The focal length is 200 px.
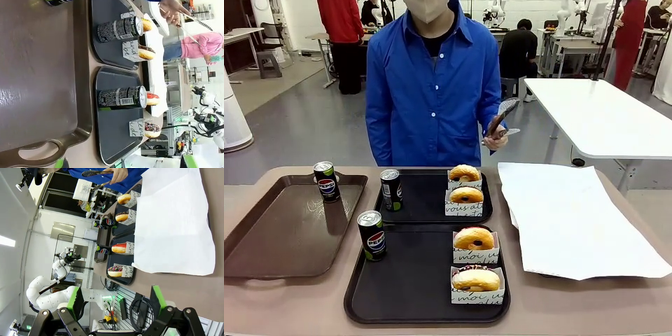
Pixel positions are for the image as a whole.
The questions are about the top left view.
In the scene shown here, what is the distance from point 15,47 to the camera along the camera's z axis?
0.295 metres

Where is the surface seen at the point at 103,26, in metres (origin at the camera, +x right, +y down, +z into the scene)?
(-0.020, -0.147, 0.506)

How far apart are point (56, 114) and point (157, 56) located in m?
0.682

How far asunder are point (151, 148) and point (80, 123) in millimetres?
2405

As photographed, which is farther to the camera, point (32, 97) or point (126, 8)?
point (126, 8)

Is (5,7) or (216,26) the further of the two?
(216,26)

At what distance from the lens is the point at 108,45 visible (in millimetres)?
583

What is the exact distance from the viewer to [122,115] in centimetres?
64.0

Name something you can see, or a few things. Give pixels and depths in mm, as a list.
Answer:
- brown tray (10, 71): 285 mm

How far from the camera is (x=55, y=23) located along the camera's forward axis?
383mm

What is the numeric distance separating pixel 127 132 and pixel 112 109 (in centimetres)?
19.2

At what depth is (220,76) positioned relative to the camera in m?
4.273

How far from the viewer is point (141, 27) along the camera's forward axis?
0.509 metres

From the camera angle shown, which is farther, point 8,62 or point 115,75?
point 115,75

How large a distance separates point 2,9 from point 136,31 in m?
0.308

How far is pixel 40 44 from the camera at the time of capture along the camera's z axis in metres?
0.346

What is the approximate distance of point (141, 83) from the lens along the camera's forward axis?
2.733ft

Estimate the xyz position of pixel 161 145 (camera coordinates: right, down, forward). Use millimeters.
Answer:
(649, 803, 2539)
